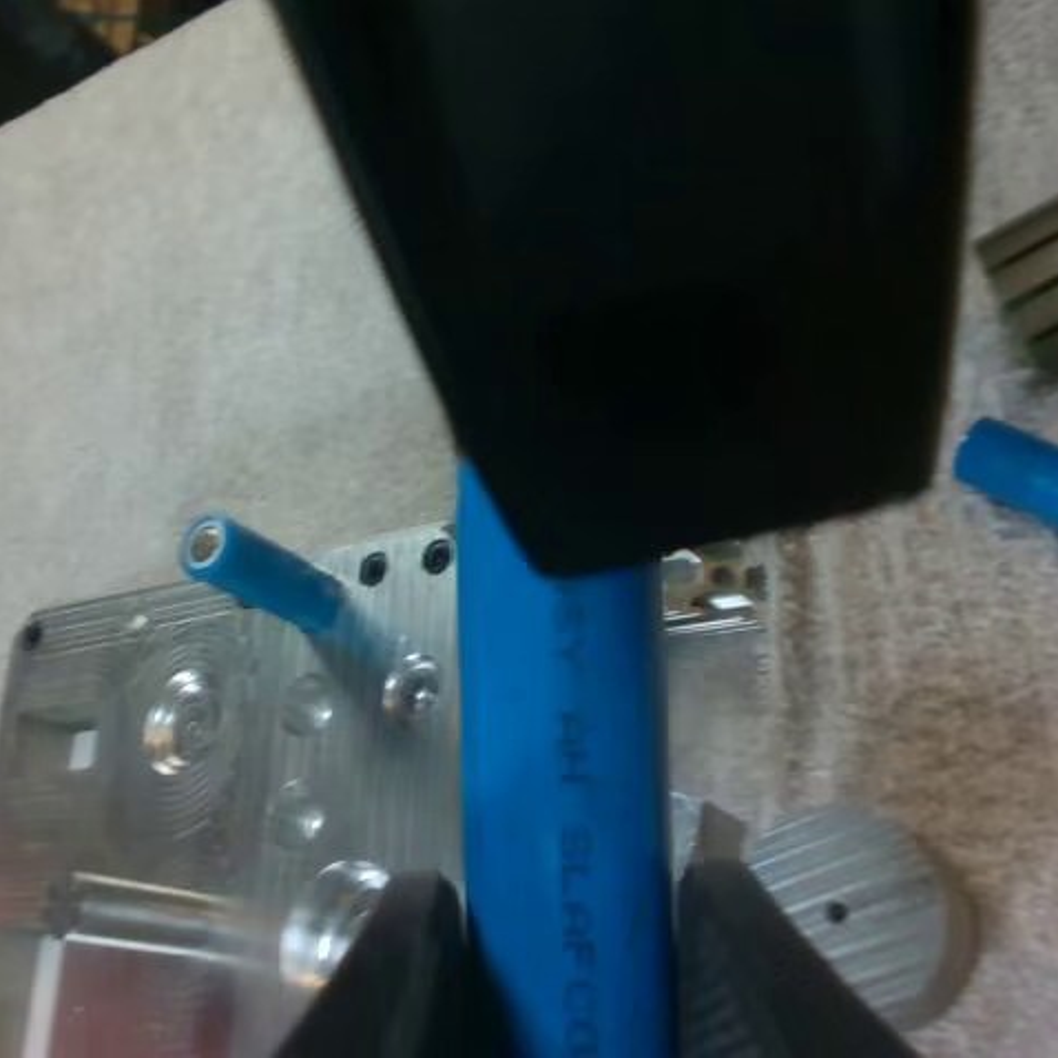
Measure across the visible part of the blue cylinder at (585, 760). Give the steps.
Physical span: about 1.5 cm
Edges: (464, 764), (663, 758)
Apparent span = sqrt((663 - 464)^2 + (764 - 758)^2) = 199 px
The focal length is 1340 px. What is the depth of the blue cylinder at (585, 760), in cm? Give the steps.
Depth = focal length * physical span / apparent span = 1340 * 1.5 / 199 = 10.1 cm
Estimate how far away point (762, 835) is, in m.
0.35
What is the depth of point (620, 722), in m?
0.10
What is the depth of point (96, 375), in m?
0.58
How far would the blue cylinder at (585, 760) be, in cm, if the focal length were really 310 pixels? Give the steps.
Depth = focal length * physical span / apparent span = 310 * 1.5 / 199 = 2.3 cm
